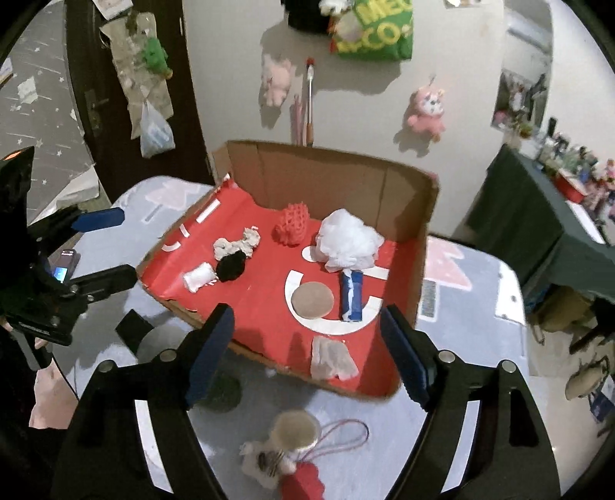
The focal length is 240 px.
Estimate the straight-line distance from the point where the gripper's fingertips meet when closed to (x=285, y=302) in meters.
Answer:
0.190

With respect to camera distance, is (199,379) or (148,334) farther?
(148,334)

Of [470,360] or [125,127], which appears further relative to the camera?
[125,127]

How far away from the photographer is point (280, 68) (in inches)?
36.95

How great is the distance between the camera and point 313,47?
852 mm

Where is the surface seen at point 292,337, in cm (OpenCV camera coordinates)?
(-1.6, 11.3, 27.6)

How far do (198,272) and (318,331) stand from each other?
18.8 cm

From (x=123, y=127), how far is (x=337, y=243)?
1.312 m

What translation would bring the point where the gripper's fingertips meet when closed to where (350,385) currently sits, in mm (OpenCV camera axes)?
(49, 119, 99)

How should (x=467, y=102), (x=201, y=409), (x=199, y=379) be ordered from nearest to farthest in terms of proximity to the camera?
(x=199, y=379)
(x=201, y=409)
(x=467, y=102)

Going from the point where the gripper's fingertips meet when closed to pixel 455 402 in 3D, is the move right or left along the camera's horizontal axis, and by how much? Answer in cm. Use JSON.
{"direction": "right", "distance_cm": 4.5}

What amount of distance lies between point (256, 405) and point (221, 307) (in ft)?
0.621

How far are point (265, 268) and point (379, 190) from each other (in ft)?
0.680

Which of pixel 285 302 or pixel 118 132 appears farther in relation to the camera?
pixel 118 132

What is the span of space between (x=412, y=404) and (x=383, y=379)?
0.170 ft

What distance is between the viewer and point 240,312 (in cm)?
30.1

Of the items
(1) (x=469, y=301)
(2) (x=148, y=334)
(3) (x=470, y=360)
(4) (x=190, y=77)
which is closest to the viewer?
(2) (x=148, y=334)

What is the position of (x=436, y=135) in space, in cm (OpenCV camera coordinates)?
(59.8, -50.3, 88.0)

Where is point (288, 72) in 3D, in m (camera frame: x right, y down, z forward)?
(-0.085, -0.864, 0.957)

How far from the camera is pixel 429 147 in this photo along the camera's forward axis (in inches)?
39.35

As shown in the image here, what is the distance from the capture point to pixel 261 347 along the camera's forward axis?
265mm

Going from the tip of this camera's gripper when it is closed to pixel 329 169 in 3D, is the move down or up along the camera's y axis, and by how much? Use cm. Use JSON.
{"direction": "up", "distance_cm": 15.1}

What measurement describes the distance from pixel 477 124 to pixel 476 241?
0.604 m

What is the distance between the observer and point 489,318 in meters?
0.269

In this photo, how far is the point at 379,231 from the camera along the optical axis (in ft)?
1.253

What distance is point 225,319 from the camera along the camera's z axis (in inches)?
4.08

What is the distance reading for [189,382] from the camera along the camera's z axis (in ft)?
0.206
